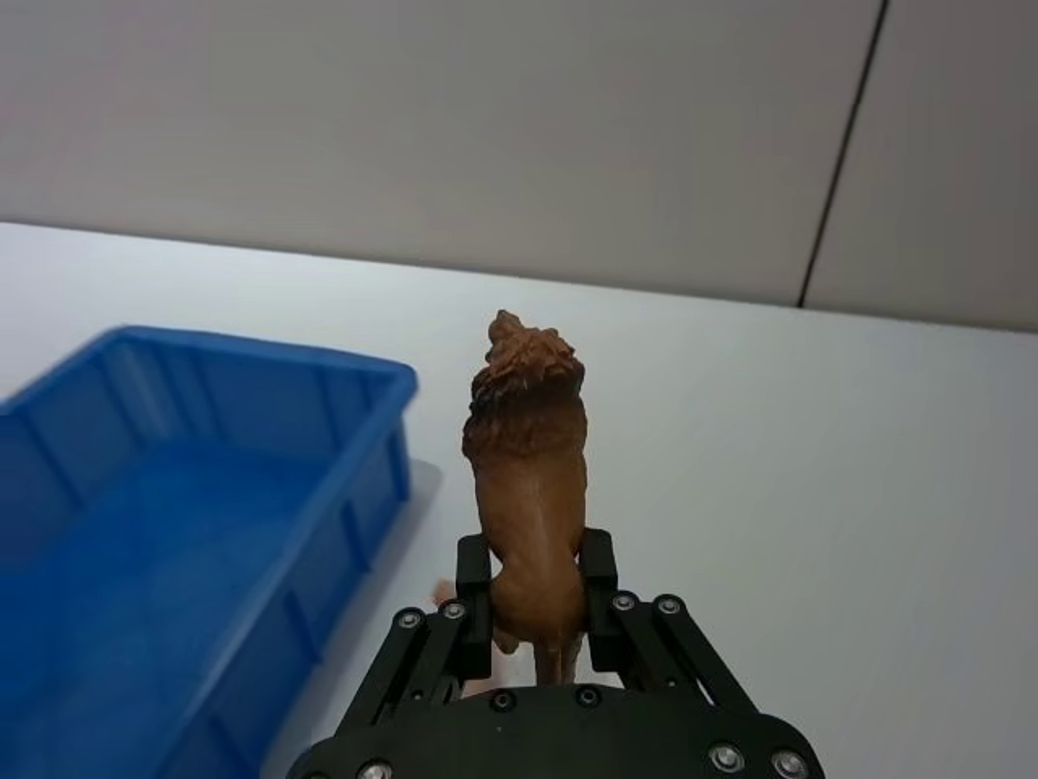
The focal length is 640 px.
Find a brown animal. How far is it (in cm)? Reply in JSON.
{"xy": [524, 437], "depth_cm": 16.4}
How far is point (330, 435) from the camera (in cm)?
34.0
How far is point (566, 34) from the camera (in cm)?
42.4
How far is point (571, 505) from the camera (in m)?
0.165
